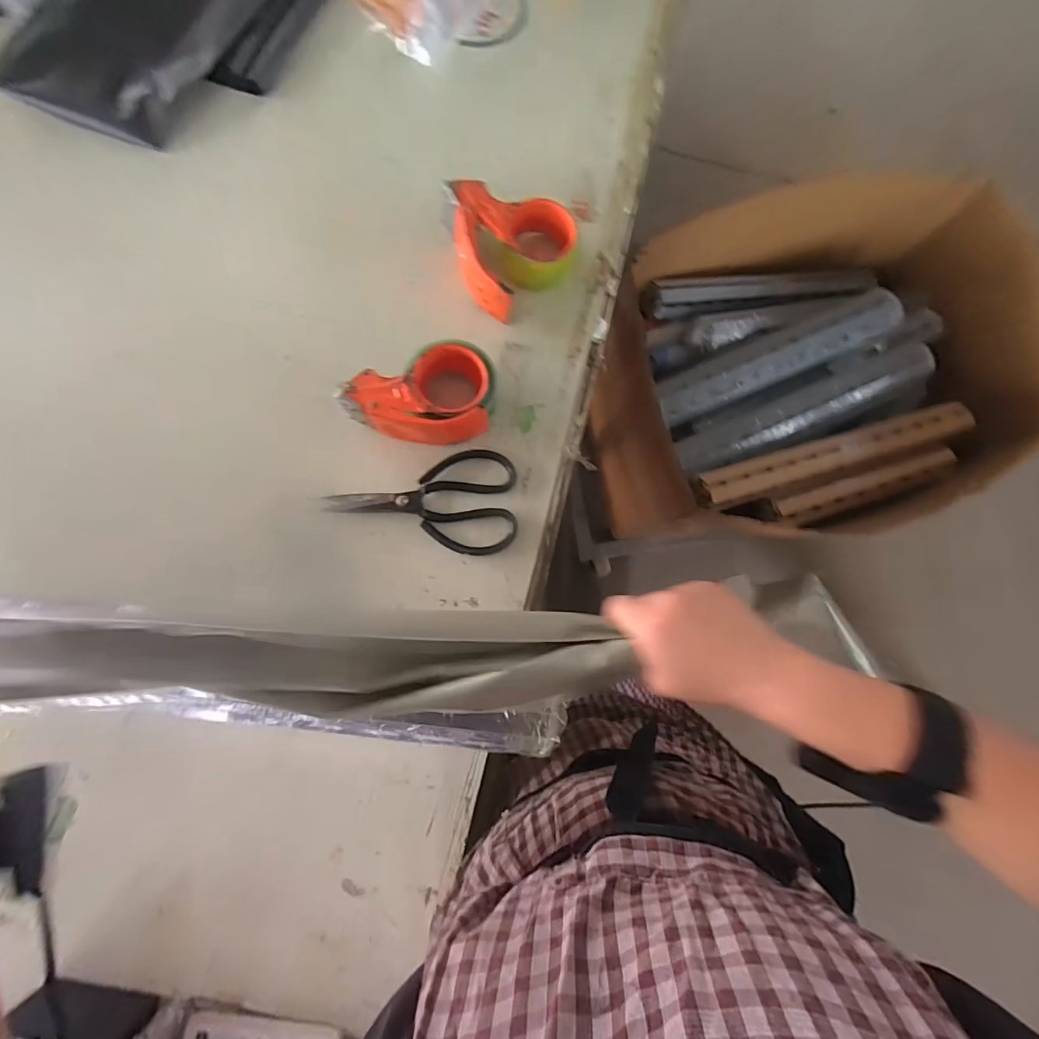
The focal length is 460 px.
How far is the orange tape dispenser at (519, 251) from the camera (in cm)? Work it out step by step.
Edges: (485, 184), (485, 313)
Real size ≈ 15.2 cm
Size in pixels = 313 - 184 = 129 px
Distance from the camera = focal length * real size / size in pixels = 460 * 15.2 / 129 = 54.2 cm
